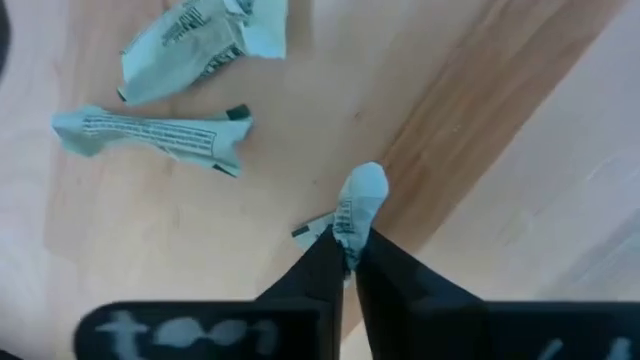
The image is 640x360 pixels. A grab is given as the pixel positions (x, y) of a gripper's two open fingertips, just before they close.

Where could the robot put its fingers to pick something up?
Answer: [[53, 101], [278, 171]]

